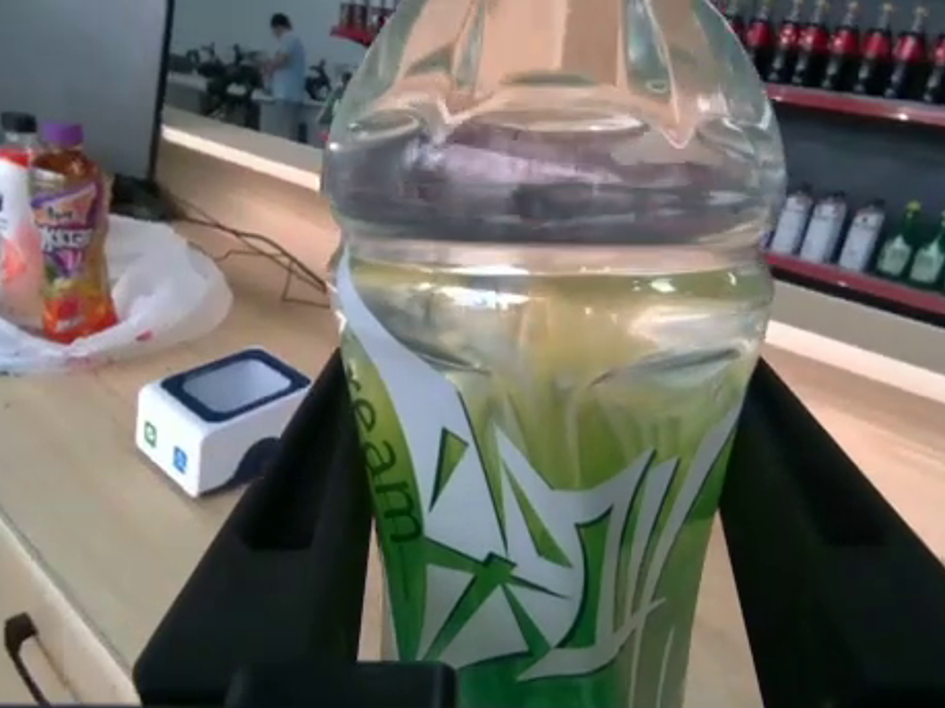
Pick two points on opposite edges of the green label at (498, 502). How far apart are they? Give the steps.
Actual size ≈ 5.2 cm
Edge pixels: (369, 477), (705, 544)
Size in the image = √((705 − 369)² + (544 − 477)²) = 343 px
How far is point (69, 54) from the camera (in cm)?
104.0
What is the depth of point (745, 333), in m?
0.091
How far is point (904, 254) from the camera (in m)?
1.746
